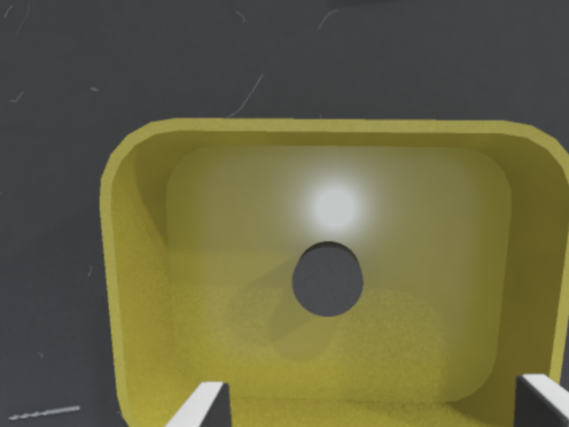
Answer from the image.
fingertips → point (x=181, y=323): 18.8cm
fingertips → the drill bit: 27.5cm
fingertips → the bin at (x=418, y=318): 15.7cm
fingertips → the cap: 12.3cm
